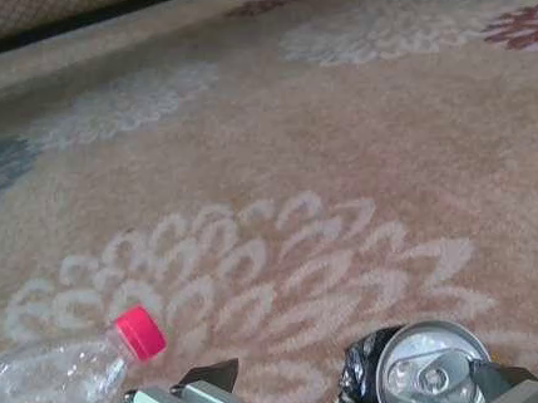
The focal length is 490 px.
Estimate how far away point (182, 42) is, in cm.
104.6
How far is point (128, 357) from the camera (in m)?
0.291
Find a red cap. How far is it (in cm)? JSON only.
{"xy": [139, 333], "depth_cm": 28.4}
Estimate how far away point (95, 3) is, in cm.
153.5
